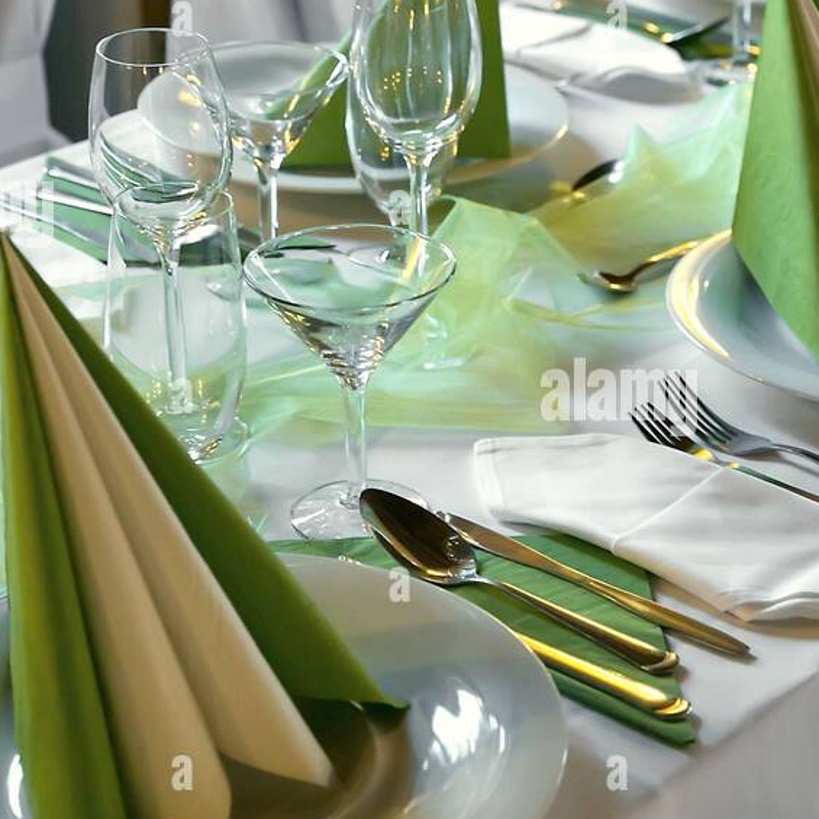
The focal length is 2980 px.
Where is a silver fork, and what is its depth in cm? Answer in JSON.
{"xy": [763, 445], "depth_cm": 135.8}
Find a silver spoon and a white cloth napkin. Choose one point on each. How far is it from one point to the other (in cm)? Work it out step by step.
Silver spoon: pixel (463, 568), depth ≈ 124.7 cm
White cloth napkin: pixel (692, 525), depth ≈ 127.5 cm
Offset in the image plane ≈ 9.8 cm
Depth offset = 127.5 − 124.7 = 2.8 cm
Straight-line distance = √(offset in the image plane² + depth offset²) = √(9.8² + 2.8²) = 10.2 cm
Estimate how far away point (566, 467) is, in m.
1.317
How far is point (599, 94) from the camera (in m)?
1.788
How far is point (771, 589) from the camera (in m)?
1.235
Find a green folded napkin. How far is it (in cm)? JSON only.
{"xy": [71, 593], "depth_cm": 107.6}
